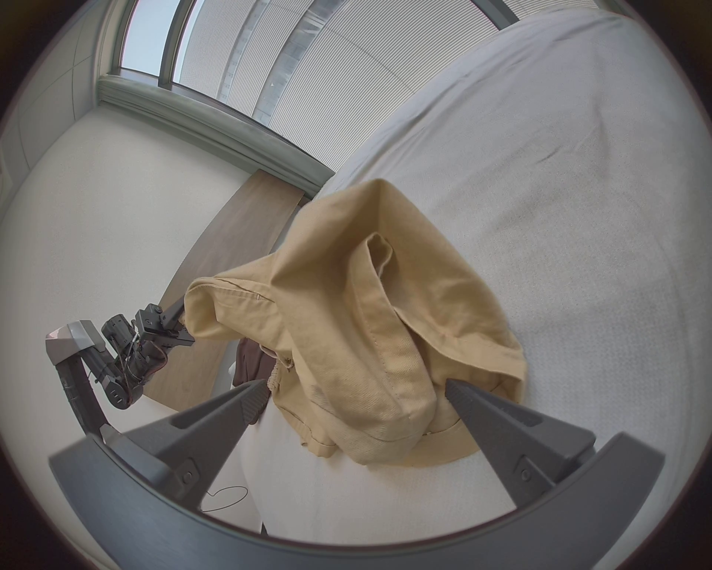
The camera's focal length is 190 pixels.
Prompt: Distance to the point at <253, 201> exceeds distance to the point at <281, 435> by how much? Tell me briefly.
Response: That's about 85.5 cm.

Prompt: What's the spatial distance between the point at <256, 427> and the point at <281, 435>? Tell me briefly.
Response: Roughly 15.5 cm in a straight line.

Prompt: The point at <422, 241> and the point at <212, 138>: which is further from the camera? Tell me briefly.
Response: the point at <212, 138>

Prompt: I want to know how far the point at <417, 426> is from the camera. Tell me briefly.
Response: Around 7.8 cm.

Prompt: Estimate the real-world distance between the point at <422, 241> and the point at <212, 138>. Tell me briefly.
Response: They're about 162.4 cm apart.

